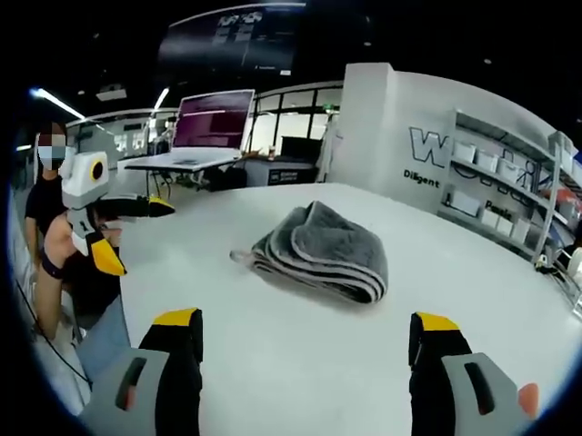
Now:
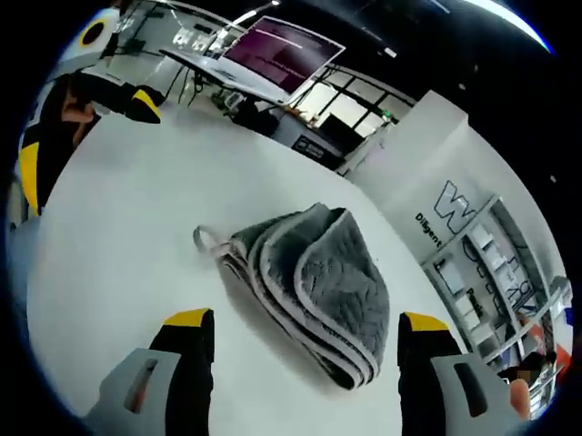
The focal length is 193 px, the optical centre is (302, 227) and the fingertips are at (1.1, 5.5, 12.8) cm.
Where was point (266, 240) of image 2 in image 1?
[270, 239]
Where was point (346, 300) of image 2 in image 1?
[334, 247]
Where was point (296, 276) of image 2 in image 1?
[293, 246]
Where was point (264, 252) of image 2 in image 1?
[272, 246]
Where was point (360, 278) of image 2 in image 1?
[338, 231]
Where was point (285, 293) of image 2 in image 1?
[293, 259]
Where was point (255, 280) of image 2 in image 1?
[275, 262]
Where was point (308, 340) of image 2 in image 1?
[320, 277]
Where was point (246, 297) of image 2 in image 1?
[277, 278]
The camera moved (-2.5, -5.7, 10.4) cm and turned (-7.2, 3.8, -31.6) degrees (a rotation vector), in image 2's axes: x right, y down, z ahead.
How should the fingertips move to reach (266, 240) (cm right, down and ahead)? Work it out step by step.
Same point in image 1: (270, 239)
Lens distortion: small
Without the rotation = (270, 239) rotated by (7.2, -3.8, 31.6) degrees = (262, 193)
Disparity in y = 193 - 240 = -47 px
Pixels from centre = 193 - 227 = -34 px
Depth = (focal length * move down - pixels from centre * move ahead) / disparity = (193 * (-5.7) - (-34) * 10.4) / (-47) = (-1100.1 - (-353.6)) / (-47) = -746.5 / (-47) = 15.9 cm
Right of the camera = (x - centre x) * depth / focal length = (266 - 302) * 15.9 / 193 = -3.0 cm
Down from the camera = (y - centre y) * depth / focal length = (240 - 227) * 15.9 / 193 = 1.1 cm
Offset = (right, down, depth) - fingertips = (-3.0, 1.1, 15.9) - (1.1, 5.5, 12.8) = (-4.1, -4.4, 3.1) cm
Would closing now pinch that exact spot? no
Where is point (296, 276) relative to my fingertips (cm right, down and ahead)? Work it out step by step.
Same point in image 1: (293, 246)
Lens distortion: small
Without the rotation = (293, 246) rotated by (7.2, -3.8, 31.6) degrees = (279, 212)
Disparity in y = 212 - 276 = -64 px
Pixels from centre = 212 - 227 = -15 px
Depth = (focal length * move down - pixels from centre * move ahead) / disparity = (193 * (-5.7) - (-15) * 10.4) / (-64) = (-1100.1 - (-156)) / (-64) = -944.1 / (-64) = 14.8 cm
Right of the camera ~ -0.4 cm
Down from the camera ~ 3.9 cm
Offset = (right, down, depth) - fingertips = (-0.4, 3.9, 14.8) - (1.1, 5.5, 12.8) = (-1.5, -1.6, 2.0) cm
Would closing now pinch that exact spot? no
